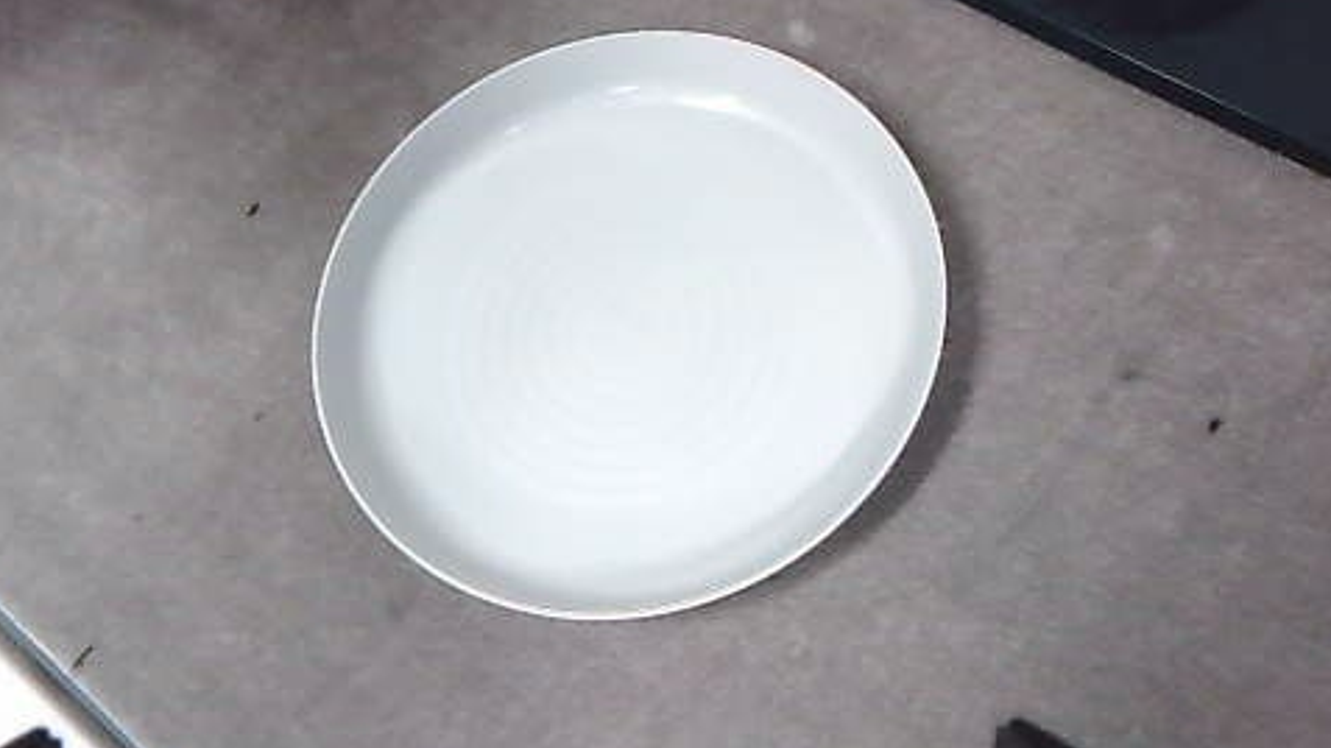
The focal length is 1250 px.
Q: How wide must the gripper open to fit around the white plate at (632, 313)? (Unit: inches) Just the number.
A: 7.2
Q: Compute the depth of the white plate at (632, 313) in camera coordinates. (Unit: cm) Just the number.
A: 37.6
